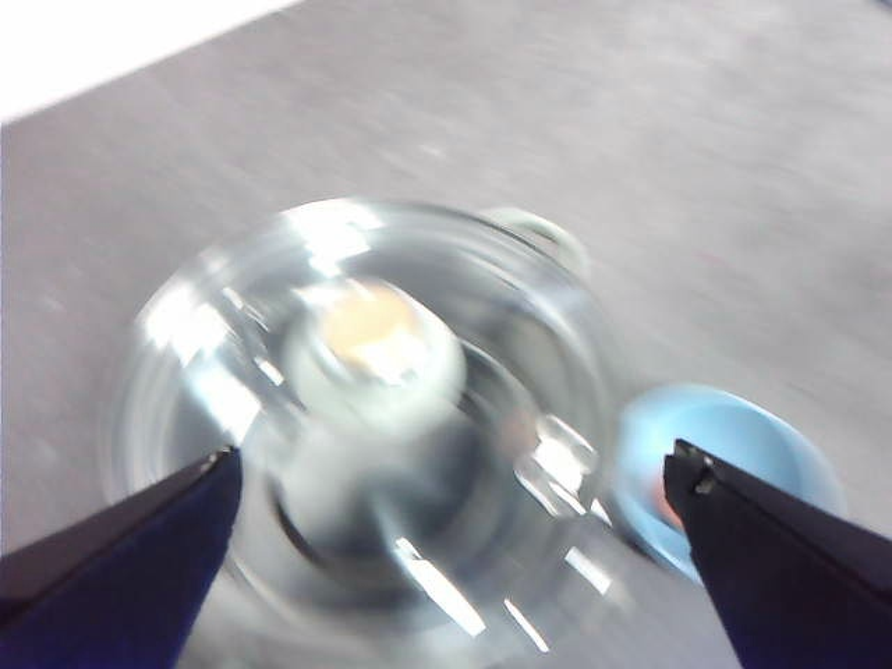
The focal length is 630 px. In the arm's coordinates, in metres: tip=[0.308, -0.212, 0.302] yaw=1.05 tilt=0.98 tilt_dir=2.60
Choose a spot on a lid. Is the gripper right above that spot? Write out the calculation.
Lid: at (404, 365)
Going straight down, the gripper lands at: (448, 648)
Gap right in the image ~ -0.019 m
Gap up in the image ~ 0.096 m
Image right, in the arm's axes = (cos(yaw), sin(yaw)) = (cos(1.05), sin(1.05)) = (0.498, 0.867)
Image up, in the arm's axes = (-sin(yaw), cos(yaw)) = (-0.867, 0.498)
Move = gap right * image right + gap up * image up = -0.019 * (0.498, 0.867) + 0.096 * (-0.867, 0.498) = (-0.093, 0.031) m
Target = tip + move = (0.308, -0.212) + (-0.093, 0.031) = (0.215, -0.181) m
Length of the move = sqrt((-0.093)**2 + 0.031**2) = 0.098 m
Lined up (within 0.02 m)? 0.098 >= 0.02, so no
